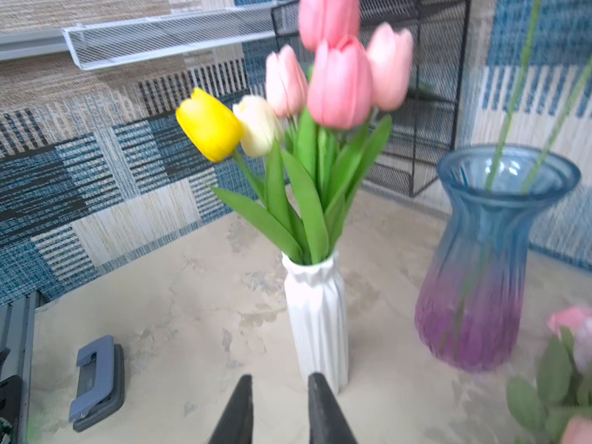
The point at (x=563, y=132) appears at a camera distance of 0.444 metres.
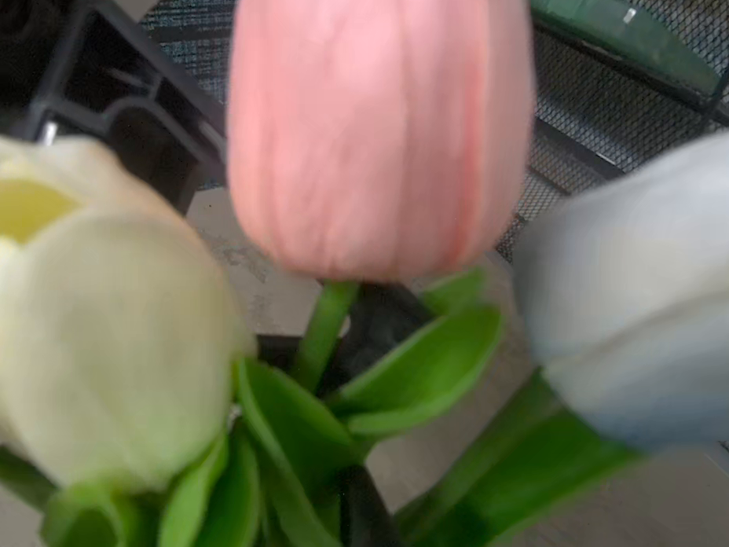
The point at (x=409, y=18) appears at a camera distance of 0.057 metres.
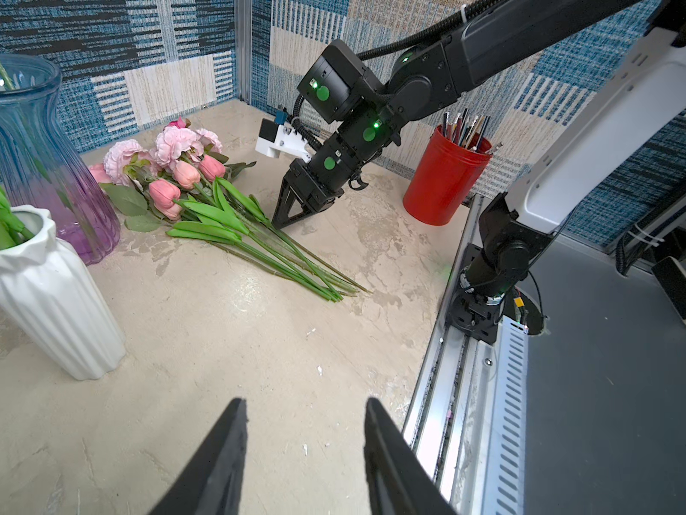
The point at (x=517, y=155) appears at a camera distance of 0.671 metres.
